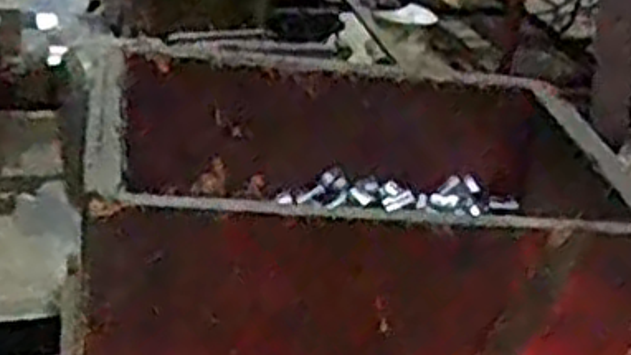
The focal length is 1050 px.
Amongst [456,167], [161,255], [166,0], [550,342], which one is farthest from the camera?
[166,0]

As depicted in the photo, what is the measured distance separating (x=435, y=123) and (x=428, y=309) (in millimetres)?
254

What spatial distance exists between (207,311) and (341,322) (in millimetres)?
79

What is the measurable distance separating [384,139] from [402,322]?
0.26 meters

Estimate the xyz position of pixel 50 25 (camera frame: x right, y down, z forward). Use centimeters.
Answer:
(-34.8, -19.9, 140.0)

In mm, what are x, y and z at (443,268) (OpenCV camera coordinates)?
(74, 52, 600)

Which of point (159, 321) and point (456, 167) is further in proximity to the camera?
point (456, 167)

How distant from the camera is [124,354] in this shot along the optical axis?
59.1 cm

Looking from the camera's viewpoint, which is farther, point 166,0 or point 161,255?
point 166,0

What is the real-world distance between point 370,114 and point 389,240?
0.27 metres

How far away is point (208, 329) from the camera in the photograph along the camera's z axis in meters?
0.59

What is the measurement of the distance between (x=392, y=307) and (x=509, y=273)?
0.07m

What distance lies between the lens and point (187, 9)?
1.30 metres

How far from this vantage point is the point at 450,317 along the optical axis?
2.018ft

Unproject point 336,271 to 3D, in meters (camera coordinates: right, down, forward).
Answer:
(0.012, 0.053, 0.590)

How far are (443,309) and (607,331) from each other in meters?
0.11

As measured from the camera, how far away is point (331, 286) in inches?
23.37

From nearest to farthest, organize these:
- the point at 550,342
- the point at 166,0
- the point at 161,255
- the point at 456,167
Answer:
1. the point at 161,255
2. the point at 550,342
3. the point at 456,167
4. the point at 166,0

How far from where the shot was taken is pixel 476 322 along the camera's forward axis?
0.62 meters

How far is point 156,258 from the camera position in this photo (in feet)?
1.87

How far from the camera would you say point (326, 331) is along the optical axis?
0.61 meters

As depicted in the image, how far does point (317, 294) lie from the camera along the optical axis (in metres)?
0.59
